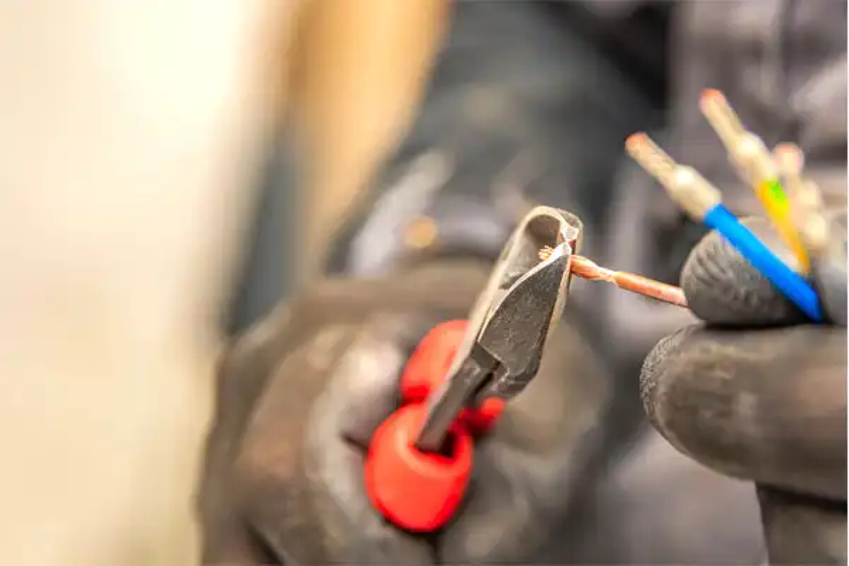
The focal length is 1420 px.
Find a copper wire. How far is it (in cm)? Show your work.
Position in the image: (628, 282)
Opposite edges: (572, 263), (685, 299)
Size in pixels = √((685 - 572)² + (299 - 263)²) = 119 px
True size ≈ 2.0 cm
Distance from the camera = focal length × true size / size in pixels = 1420 × 2.0 / 119 = 23.9 cm
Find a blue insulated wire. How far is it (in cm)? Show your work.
Position in the image: (764, 261)
Opposite edges: (711, 210), (821, 314)
Size in pixels = √((821 - 711)² + (314 - 210)²) = 151 px
True size ≈ 2.5 cm
Distance from the camera = focal length × true size / size in pixels = 1420 × 2.5 / 151 = 23.5 cm
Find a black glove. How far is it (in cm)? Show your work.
Position in the image: (336, 418)
Opposite edges: (208, 443), (599, 423)
Size in pixels = √((599 - 208)² + (443 - 423)²) = 392 px
True size ≈ 9.3 cm
Distance from the camera = focal length × true size / size in pixels = 1420 × 9.3 / 392 = 33.7 cm
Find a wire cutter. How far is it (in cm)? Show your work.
Position in the image: (470, 377)
Opposite edges: (388, 518), (569, 212)
Size in pixels = √((569 - 388)² + (518 - 212)²) = 356 px
True size ≈ 6.9 cm
Distance from the camera = focal length × true size / size in pixels = 1420 × 6.9 / 356 = 27.5 cm
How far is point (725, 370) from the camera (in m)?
0.241
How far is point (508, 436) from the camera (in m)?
0.337
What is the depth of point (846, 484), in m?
0.226
